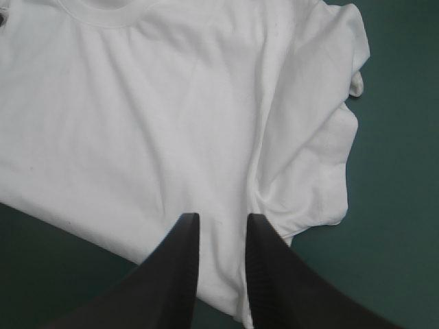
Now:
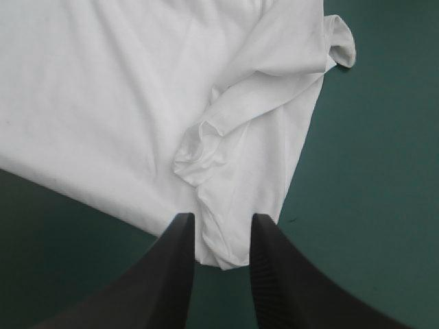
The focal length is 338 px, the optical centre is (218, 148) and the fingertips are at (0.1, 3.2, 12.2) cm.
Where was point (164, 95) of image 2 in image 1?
[172, 134]
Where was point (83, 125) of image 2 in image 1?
[97, 168]
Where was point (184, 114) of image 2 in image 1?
[192, 151]
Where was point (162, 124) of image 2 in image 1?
[171, 162]
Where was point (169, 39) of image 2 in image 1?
[177, 80]
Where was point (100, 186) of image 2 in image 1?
[110, 227]
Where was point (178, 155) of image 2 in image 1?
[185, 193]
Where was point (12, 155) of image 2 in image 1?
[33, 199]
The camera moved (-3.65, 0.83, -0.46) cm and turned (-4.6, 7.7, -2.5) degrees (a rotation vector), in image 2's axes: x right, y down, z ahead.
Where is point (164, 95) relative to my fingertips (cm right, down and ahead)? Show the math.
Same point in image 1: (172, 134)
Lens distortion: small
Without the rotation = (172, 134) rotated by (4.6, -7.7, 2.5) degrees = (125, 103)
Shift in x = 125 − 164 = -39 px
Pixels from centre = 125 − 218 = -93 px
Depth = (focal length × move right − pixels from centre × move ahead) / shift = (338 × (-3.65) − (-93) × (-0.46)) / (-39) = (-1233.7 − 42.78) / (-39) = -1276.48 / (-39) = 32.7 cm
Right of the camera = (x − centre x) × depth / focal length = (164 − 218) × 32.7 / 338 = -5.2 cm
Down from the camera = (y − centre y) × depth / focal length = (95 − 148) × 32.7 / 338 = -5.1 cm
Offset = (right, down, depth) − fingertips = (-5.2, -5.1, 32.7) − (0.1, 3.2, 12.2) = (-5.3, -8.3, 20.5) cm
Is that point where the fingertips would close? no
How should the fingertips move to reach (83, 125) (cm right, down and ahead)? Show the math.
Same point in image 1: (97, 168)
Lens distortion: small
Without the rotation = (97, 168) rotated by (4.6, -7.7, 2.5) degrees = (43, 135)
Shift in x = 43 − 83 = -40 px
Pixels from centre = 43 − 218 = -175 px
Depth = (focal length × move right − pixels from centre × move ahead) / shift = (338 × (-3.65) − (-175) × (-0.46)) / (-40) = (-1233.7 − 80.5) / (-40) = -1314.2 / (-40) = 32.9 cm
Right of the camera = (x − centre x) × depth / focal length = (83 − 218) × 32.9 / 338 = -13.1 cm
Down from the camera = (y − centre y) × depth / focal length = (125 − 148) × 32.9 / 338 = -2.2 cm
Offset = (right, down, depth) − fingertips = (-13.1, -2.2, 32.9) − (0.1, 3.2, 12.2) = (-13.2, -5.4, 20.7) cm
Is that point where the fingertips would close? no
